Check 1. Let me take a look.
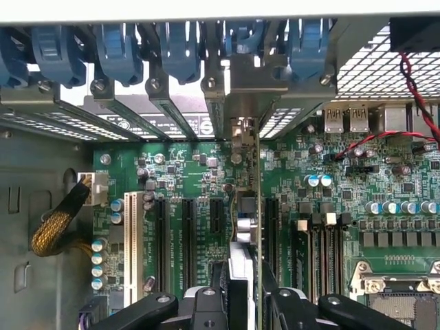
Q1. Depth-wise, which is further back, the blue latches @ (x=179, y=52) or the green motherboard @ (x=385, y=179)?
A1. The green motherboard

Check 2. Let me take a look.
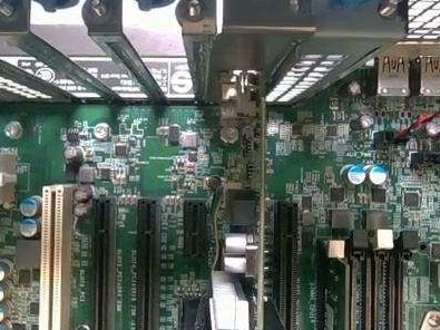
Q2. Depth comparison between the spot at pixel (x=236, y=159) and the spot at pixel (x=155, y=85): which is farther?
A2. The spot at pixel (x=236, y=159)

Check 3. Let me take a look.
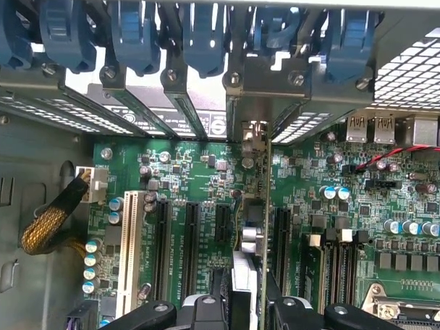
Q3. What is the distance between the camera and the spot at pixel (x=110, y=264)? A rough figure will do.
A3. Approximately 20 centimeters

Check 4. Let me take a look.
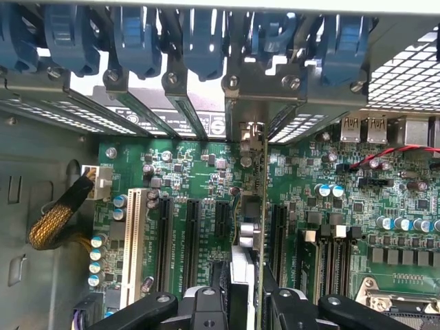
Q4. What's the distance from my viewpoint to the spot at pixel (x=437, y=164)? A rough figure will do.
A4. Approximately 19 centimeters

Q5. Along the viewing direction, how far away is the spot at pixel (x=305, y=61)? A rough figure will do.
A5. Approximately 9 centimeters

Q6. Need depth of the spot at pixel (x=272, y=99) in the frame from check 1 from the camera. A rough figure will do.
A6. Approximately 10 centimeters

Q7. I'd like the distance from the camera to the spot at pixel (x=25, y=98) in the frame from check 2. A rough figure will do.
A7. Approximately 19 centimeters

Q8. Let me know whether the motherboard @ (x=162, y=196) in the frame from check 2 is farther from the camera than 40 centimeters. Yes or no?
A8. No

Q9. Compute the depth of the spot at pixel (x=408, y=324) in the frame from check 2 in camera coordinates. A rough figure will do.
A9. Approximately 20 centimeters

